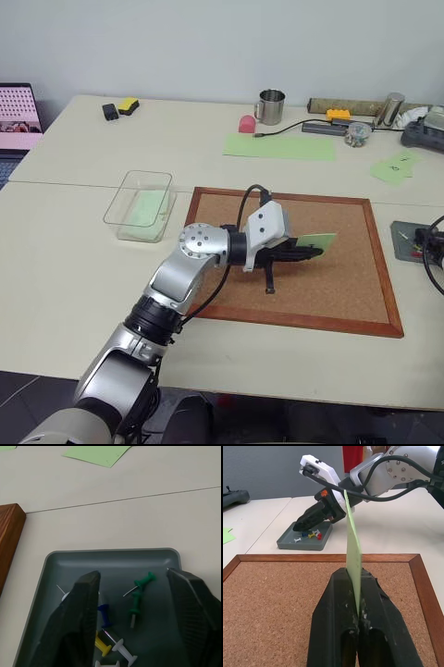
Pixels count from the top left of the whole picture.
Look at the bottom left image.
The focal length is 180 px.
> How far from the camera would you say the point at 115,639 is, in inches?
4.3
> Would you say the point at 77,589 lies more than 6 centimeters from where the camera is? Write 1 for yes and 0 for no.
1
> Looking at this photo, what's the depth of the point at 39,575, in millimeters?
142
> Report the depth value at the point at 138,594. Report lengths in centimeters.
11.6
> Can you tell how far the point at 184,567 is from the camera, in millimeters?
122
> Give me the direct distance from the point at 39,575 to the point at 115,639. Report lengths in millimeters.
77
